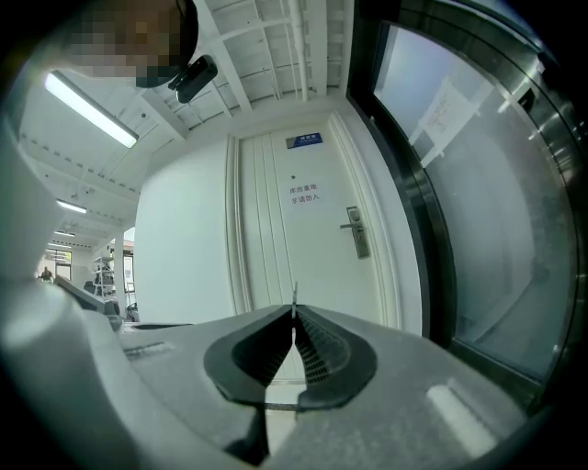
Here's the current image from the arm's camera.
Along the viewing direction, how far away is the point at 266,279 in m? Round it. -> Roughly 0.83 m
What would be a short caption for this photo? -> Gripper facing a closed white door
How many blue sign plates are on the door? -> One
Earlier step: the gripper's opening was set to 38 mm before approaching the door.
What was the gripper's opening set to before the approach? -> 38 mm
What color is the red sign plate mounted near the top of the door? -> The sign plate near the top of the door is blue, not red.
